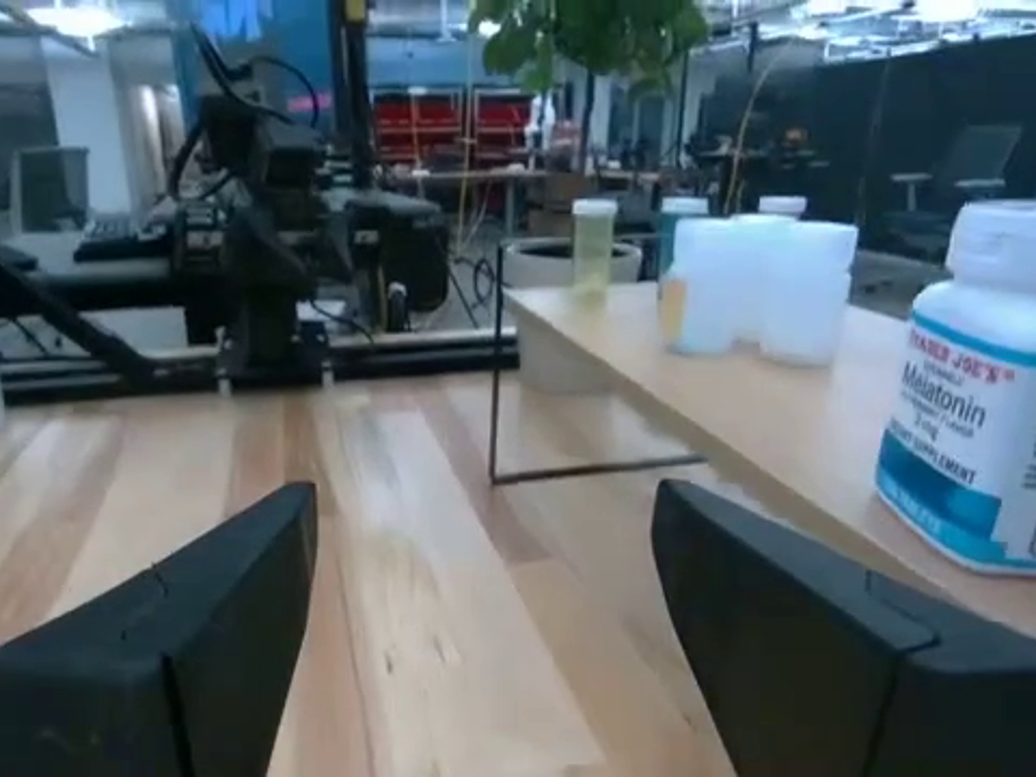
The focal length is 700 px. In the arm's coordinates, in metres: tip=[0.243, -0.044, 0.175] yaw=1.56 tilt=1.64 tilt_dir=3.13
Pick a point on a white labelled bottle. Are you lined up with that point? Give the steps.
White labelled bottle: at (998, 389)
Where the gripper would land, going straight down: below the picture
Gap right in the picture ~ 0.117 m
Gap up in the picture ~ 0.048 m
Picture right, in the arm's axes = (cos(yaw), sin(yaw)) = (cos(1.56), sin(1.56)) = (0.011, 1.000)
Picture up, in the arm's axes = (-sin(yaw), cos(yaw)) = (-1.000, 0.011)
Move = gap right * picture right + gap up * picture up = 0.117 * (0.011, 1.000) + 0.048 * (-1.000, 0.011) = (-0.047, 0.118) m
Goal = tip + move = (0.243, -0.044) + (-0.047, 0.118) = (0.196, 0.074) m
Distance to move = sqrt((-0.047)**2 + 0.118**2) = 0.127 m
Lined up (within 0.02 m)? 0.127 >= 0.02, so no
